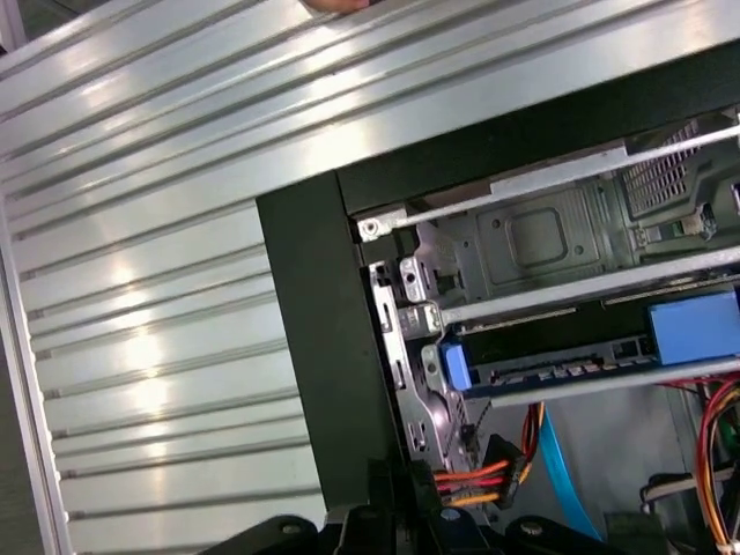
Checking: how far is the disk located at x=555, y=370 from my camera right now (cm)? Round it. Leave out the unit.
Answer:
17
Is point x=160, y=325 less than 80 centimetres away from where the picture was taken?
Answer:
Yes
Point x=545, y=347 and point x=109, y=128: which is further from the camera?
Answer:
point x=109, y=128
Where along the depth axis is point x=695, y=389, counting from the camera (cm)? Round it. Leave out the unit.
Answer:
29
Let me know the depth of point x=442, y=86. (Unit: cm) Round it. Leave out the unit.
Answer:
33
